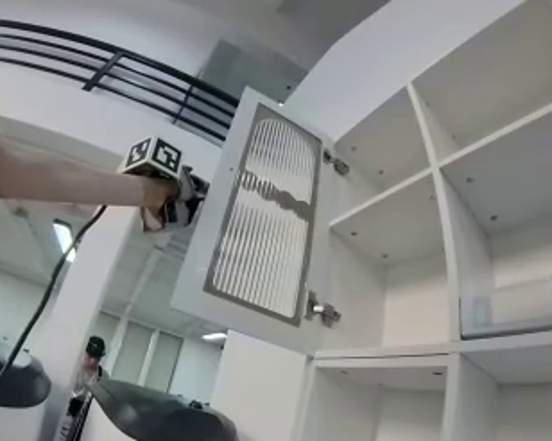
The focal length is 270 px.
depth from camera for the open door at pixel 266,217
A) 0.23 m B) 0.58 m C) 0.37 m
B
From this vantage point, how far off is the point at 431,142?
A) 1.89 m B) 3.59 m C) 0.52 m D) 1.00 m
C
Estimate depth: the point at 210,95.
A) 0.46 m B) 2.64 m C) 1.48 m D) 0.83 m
B
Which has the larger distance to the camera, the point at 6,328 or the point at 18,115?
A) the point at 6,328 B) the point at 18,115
A
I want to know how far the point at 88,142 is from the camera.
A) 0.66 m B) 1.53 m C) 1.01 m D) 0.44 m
B
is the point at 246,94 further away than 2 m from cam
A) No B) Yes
A
